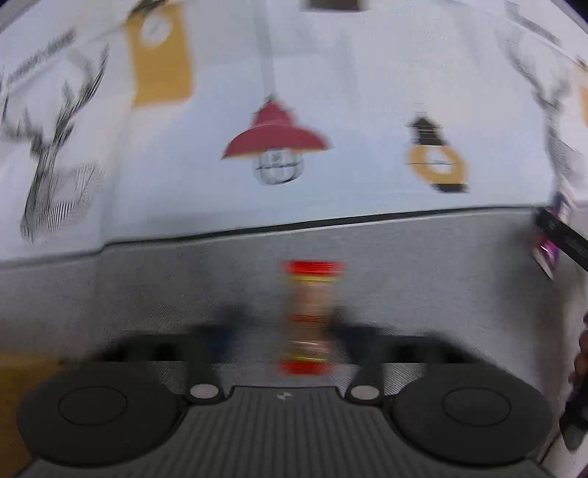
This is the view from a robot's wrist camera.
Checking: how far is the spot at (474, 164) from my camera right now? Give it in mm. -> about 197 millimeters
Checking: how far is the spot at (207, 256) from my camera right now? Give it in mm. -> about 172 millimeters
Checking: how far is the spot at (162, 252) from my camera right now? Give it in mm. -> about 171 millimeters
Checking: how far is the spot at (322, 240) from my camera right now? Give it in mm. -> about 176 millimeters
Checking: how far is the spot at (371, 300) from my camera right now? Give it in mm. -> about 164 millimeters
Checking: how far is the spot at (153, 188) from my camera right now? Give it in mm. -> about 184 millimeters
